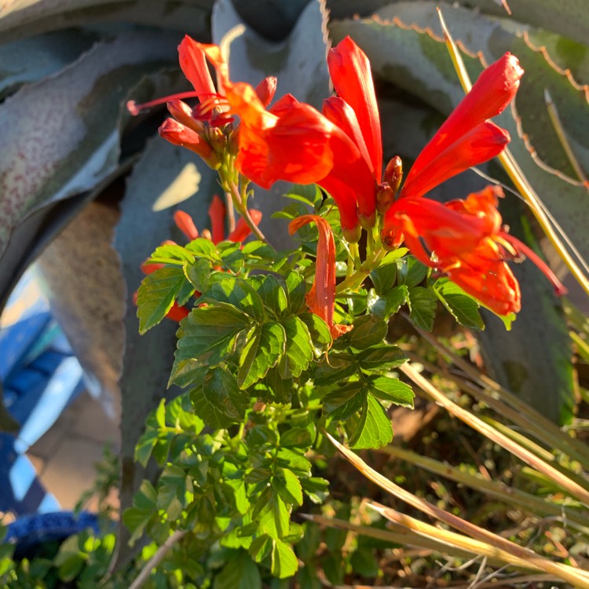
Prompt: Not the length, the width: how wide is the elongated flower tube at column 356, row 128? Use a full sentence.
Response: A gripper closing on the elongated flower tube at column 356, row 128 needs an opening of about 0.5 in.

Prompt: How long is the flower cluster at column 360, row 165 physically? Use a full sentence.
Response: The longest visible dimension of the flower cluster at column 360, row 165 is 4.5 in.

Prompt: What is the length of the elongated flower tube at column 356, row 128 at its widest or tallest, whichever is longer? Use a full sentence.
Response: From one end to the other, the elongated flower tube at column 356, row 128 is roughly 1.9 in.

